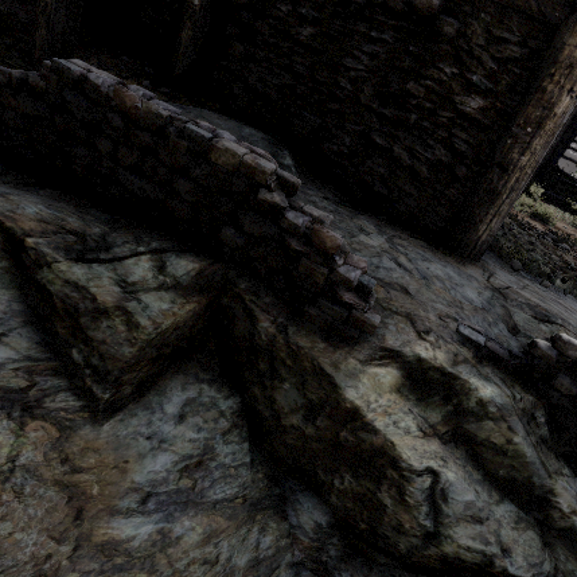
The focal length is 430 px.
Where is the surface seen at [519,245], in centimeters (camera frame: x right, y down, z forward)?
(352, -66, 644)

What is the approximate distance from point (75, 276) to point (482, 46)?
4.76 m

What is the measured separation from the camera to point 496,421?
314 cm

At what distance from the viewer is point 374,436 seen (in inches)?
111

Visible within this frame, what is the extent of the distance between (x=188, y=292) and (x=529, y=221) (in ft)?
23.1

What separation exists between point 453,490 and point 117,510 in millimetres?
2114

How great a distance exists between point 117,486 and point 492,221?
4521 mm

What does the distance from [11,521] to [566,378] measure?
12.2 feet

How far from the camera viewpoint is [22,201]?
111 inches

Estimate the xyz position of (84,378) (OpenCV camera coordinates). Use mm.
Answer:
(-1196, 527, 2569)

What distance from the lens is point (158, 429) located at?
2.75 m

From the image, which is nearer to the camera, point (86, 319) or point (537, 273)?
point (86, 319)

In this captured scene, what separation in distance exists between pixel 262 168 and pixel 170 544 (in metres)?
2.30

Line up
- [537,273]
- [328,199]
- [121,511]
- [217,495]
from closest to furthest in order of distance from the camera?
[121,511]
[217,495]
[328,199]
[537,273]

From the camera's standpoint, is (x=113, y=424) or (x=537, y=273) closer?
(x=113, y=424)

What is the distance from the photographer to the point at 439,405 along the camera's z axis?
10.5ft

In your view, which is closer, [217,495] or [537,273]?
[217,495]

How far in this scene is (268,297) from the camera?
3162 millimetres

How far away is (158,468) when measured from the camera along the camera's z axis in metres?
2.64

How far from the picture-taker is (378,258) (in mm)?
4285

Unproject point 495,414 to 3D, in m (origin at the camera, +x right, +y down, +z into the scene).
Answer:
(1.52, 0.92, 3.15)

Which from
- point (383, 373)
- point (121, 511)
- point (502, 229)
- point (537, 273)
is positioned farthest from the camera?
point (502, 229)

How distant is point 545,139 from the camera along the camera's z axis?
4.47 m
